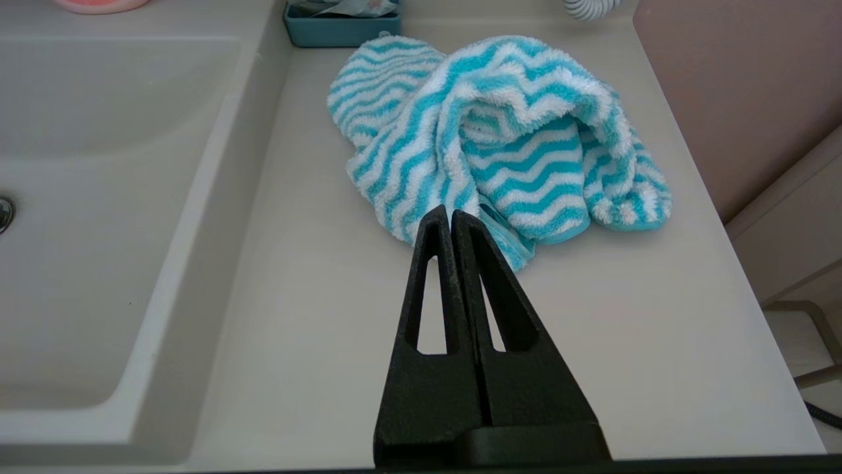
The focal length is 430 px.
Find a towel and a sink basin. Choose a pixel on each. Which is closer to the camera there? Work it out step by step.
Towel: pixel (489, 132), depth ≈ 27.4 cm
Sink basin: pixel (139, 112), depth ≈ 39.7 cm
Depths: 27.4 < 39.7
Closer to the camera: towel
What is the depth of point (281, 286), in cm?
29.9
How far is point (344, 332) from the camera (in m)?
0.28
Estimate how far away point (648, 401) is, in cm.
25.7
